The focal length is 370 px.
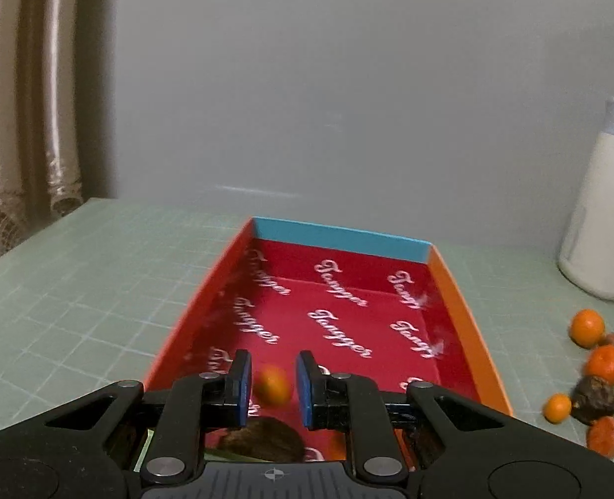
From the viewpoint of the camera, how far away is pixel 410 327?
289 millimetres

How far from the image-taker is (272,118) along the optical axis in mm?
489

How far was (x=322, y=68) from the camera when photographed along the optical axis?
0.454 metres

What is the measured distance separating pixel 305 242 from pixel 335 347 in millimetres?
103

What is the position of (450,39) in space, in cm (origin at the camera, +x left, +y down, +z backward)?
(-19.9, -28.4, -41.2)

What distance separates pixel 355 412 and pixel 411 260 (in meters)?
0.254

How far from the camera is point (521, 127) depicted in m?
0.441

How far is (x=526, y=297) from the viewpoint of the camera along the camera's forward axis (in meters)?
0.365

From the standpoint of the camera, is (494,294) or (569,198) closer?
(494,294)

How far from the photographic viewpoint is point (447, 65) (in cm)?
42.8

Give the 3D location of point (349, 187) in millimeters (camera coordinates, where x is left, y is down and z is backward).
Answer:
(-60, -87, -513)

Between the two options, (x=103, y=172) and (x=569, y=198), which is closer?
(x=569, y=198)

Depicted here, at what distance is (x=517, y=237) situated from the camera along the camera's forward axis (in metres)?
0.502

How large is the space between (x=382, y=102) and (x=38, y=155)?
52.6 centimetres

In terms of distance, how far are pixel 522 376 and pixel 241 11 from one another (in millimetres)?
536

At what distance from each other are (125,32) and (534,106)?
2.028ft

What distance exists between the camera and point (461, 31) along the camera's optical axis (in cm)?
40.5

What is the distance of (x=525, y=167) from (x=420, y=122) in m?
0.173

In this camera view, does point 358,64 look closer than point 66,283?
No

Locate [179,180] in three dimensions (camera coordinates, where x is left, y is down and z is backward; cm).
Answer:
(19.5, -10.9, -54.0)

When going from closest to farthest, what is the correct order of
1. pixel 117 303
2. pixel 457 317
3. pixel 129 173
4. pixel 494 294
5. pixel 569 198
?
pixel 457 317
pixel 117 303
pixel 494 294
pixel 569 198
pixel 129 173

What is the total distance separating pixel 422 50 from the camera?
0.426m

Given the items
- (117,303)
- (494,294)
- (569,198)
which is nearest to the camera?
(117,303)
